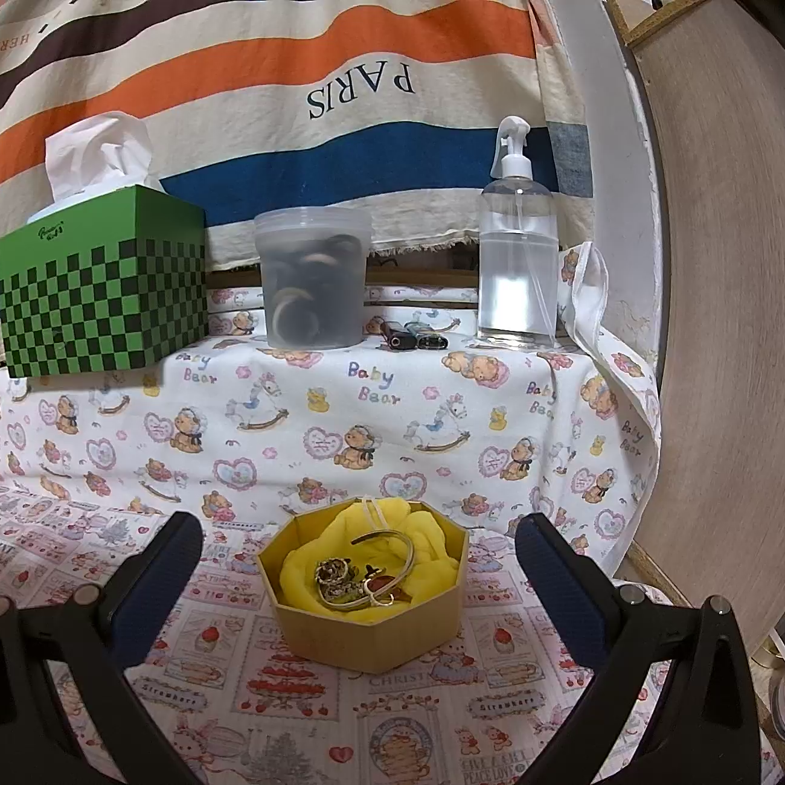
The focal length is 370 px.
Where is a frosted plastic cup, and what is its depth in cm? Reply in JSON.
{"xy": [314, 252], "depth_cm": 24.2}
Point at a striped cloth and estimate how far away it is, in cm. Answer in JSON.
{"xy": [267, 104], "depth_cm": 25.7}
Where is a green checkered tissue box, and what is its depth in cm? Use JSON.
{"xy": [102, 282], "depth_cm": 20.5}
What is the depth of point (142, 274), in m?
0.213
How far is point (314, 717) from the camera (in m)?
0.131
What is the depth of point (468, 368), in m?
0.249
